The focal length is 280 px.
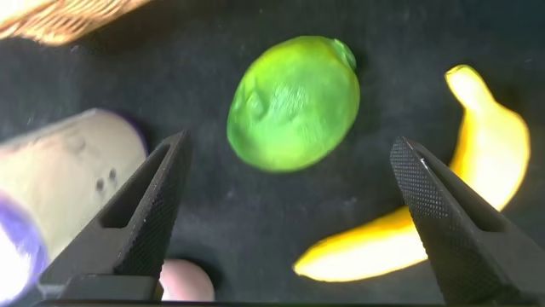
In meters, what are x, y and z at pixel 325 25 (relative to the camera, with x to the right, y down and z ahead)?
(0.032, -0.078, 0.163)

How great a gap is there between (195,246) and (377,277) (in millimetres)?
161

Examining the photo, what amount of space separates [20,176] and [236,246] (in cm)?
16.0

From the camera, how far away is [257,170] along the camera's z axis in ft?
0.683

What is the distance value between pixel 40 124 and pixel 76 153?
0.099 meters

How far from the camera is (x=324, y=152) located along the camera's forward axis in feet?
0.474

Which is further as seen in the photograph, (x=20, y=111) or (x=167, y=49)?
(x=20, y=111)

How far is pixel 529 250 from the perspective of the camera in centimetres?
7.0

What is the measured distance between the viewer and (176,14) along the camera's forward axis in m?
0.171

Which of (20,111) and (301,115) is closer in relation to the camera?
(301,115)

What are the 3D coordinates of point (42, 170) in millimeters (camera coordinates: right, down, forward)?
(-113, 7, 135)

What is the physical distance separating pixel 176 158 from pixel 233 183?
0.109m

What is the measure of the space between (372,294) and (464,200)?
0.634 feet

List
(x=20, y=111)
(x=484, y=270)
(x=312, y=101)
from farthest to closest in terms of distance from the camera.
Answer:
(x=20, y=111) → (x=312, y=101) → (x=484, y=270)

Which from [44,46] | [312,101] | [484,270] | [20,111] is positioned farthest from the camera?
[20,111]

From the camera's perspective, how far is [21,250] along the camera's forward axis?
0.118m

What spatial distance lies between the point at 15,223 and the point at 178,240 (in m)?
0.142

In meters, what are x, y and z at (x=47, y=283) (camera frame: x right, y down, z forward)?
(-0.052, 0.029, 0.063)

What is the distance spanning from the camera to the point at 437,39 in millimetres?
158

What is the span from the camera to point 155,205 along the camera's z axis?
0.292 ft

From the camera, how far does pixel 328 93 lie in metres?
0.125

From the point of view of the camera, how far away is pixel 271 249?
0.781 feet

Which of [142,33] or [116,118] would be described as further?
[116,118]
